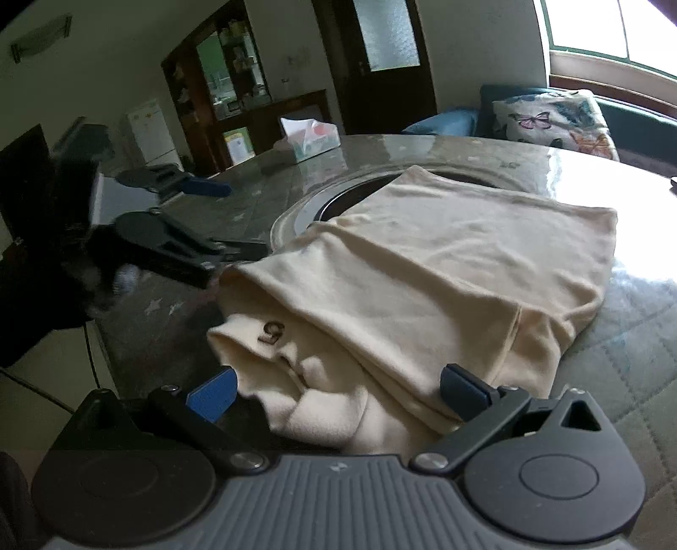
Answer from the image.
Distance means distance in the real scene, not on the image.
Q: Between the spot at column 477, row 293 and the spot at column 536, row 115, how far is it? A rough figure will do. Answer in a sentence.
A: The vector from the spot at column 536, row 115 to the spot at column 477, row 293 has a length of 1.52 m.
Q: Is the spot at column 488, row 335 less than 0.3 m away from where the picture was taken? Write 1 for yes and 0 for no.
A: 1
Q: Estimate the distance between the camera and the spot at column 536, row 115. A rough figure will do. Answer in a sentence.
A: The photo places the spot at column 536, row 115 at a depth of 1.11 m.
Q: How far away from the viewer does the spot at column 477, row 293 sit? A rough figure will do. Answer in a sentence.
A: Seen from the camera, the spot at column 477, row 293 lies at a depth of 0.18 m.
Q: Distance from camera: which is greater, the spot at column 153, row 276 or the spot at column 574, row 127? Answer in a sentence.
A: Between the spot at column 574, row 127 and the spot at column 153, row 276, the one that lies farther from the camera is the spot at column 574, row 127.
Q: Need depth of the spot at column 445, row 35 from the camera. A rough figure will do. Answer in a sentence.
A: Seen from the camera, the spot at column 445, row 35 lies at a depth of 1.36 m.
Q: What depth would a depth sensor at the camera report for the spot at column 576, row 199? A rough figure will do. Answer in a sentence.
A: The spot at column 576, row 199 is at a depth of 0.29 m.
